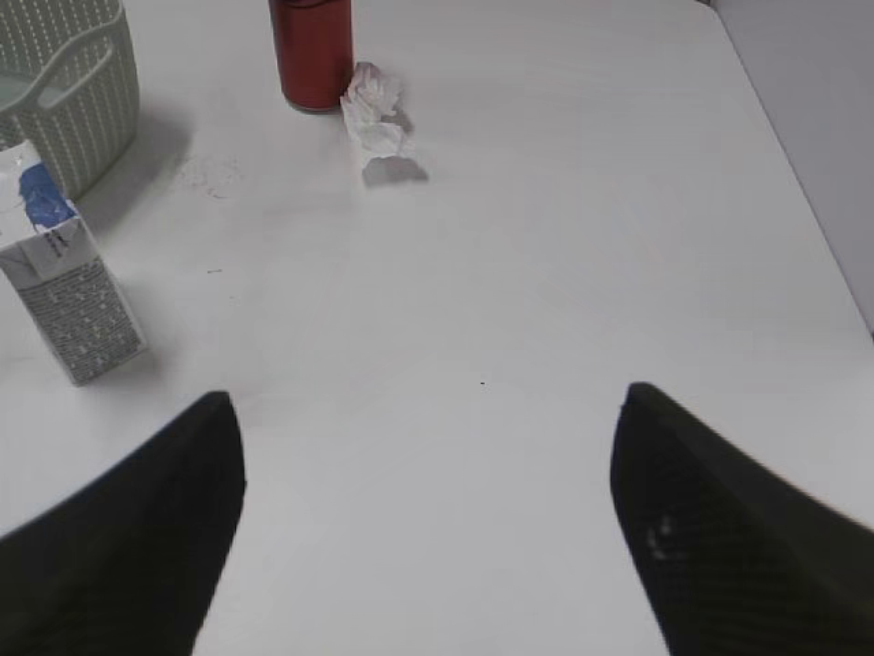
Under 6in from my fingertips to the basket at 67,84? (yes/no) no
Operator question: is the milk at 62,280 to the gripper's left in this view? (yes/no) yes
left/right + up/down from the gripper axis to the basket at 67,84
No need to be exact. 20cm left, then 3cm up
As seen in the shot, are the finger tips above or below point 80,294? below
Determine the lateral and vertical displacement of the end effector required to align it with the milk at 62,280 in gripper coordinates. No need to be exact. 16cm left, then 4cm down
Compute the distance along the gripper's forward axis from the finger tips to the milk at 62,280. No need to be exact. around 18cm
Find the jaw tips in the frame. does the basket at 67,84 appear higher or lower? higher
